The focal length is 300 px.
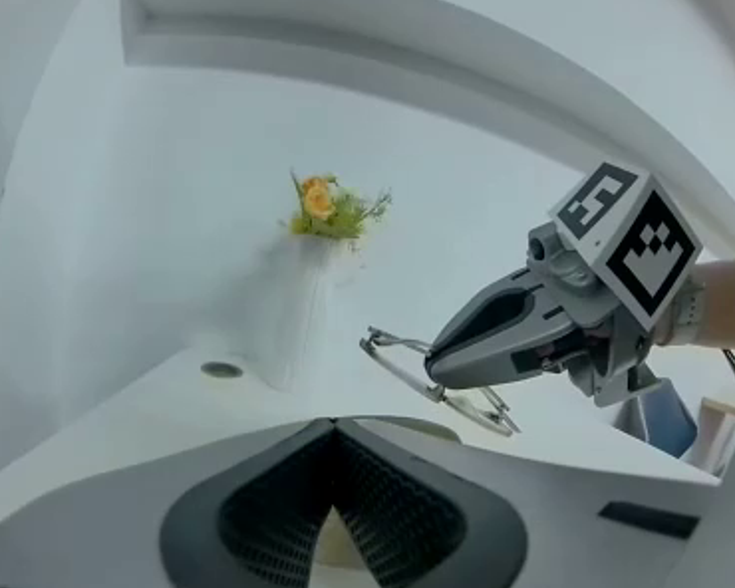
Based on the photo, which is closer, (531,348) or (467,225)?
(531,348)

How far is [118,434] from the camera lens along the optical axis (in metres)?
0.215

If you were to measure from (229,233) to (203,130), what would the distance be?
0.225m

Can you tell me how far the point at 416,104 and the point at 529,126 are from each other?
310mm

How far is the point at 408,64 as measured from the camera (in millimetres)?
572

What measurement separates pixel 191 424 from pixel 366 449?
0.924ft

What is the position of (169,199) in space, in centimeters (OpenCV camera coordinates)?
(-38.2, -18.1, 48.8)

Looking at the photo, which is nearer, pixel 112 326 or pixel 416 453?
pixel 416 453

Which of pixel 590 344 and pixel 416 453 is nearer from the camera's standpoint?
pixel 416 453

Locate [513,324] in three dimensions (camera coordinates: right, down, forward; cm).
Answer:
(10.0, 2.2, 20.0)

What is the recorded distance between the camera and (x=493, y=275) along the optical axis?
64.7cm

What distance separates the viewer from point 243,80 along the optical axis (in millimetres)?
498

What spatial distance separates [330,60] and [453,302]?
58.8cm

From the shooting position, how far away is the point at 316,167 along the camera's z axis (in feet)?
1.795

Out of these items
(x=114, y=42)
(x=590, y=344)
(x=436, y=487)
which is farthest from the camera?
(x=114, y=42)

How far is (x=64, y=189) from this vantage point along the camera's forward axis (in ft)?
1.250

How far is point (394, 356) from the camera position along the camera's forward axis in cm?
60.7

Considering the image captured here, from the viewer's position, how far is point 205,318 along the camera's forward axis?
521 mm

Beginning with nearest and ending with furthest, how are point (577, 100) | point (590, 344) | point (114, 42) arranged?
point (590, 344) → point (114, 42) → point (577, 100)

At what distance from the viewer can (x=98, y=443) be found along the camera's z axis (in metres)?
0.189

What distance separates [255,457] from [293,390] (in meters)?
0.376

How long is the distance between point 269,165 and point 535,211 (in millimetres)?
611

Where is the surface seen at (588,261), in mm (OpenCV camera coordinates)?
(121, -15, 146)
